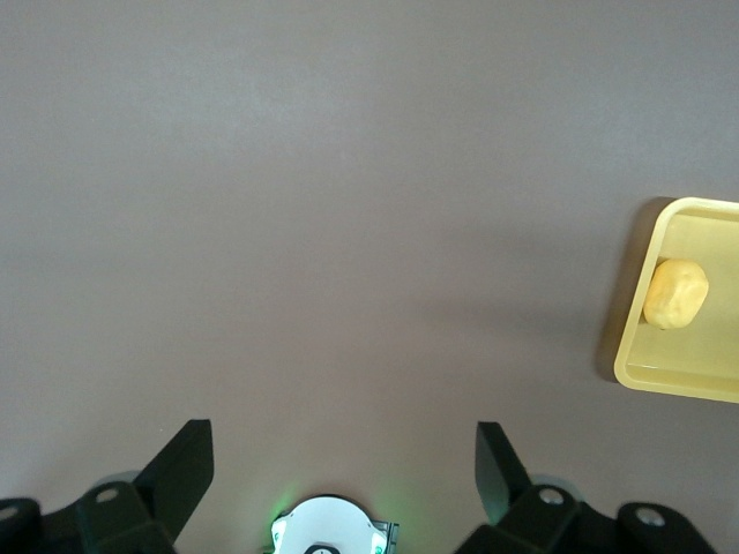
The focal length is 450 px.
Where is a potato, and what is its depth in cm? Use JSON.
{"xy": [677, 291], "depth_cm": 54.1}
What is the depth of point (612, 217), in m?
0.57
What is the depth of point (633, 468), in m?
0.65
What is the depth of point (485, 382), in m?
0.64
